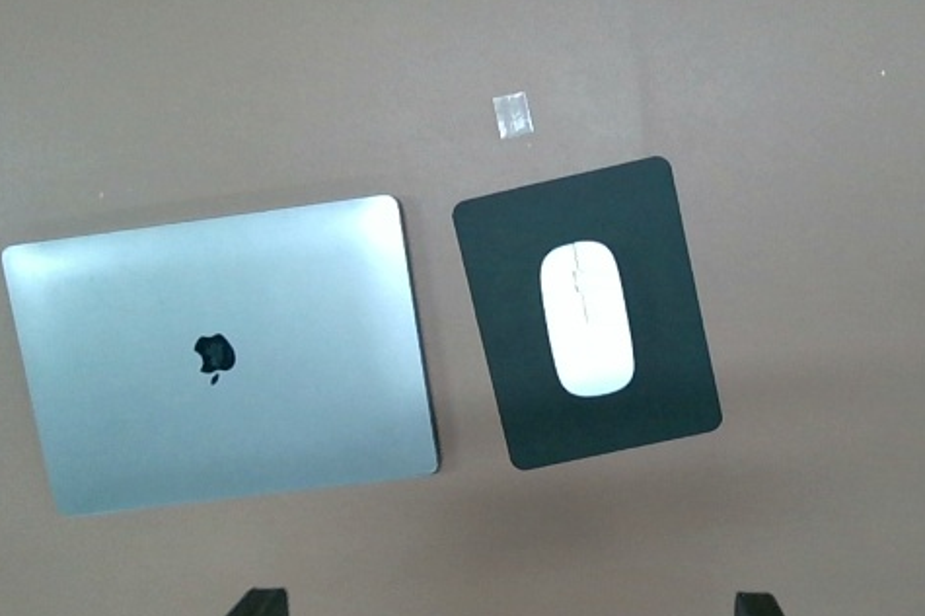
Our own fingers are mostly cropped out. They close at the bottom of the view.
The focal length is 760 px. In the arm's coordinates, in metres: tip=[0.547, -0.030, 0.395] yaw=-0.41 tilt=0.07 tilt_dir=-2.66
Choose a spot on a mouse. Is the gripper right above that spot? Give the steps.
Mouse: pixel (583, 295)
Where the gripper would land: (572, 330)
Offset right in the image ~ 0.008 m
Offset up in the image ~ 0.026 m
Image right, in the arm's axes = (cos(yaw), sin(yaw)) = (cos(-0.41), sin(-0.41)) = (0.917, -0.399)
Image up, in the arm's axes = (-sin(yaw), cos(yaw)) = (0.399, 0.917)
Move = offset right * image right + offset up * image up = 0.008 * (0.917, -0.399) + 0.026 * (0.399, 0.917) = (0.018, 0.021) m
Goal = tip + move = (0.547, -0.030) + (0.018, 0.021) = (0.565, -0.009) m
Distance to move = sqrt(0.018**2 + 0.021**2) = 0.028 m
Lined up (within 0.02 m)? 0.028 >= 0.02, so no
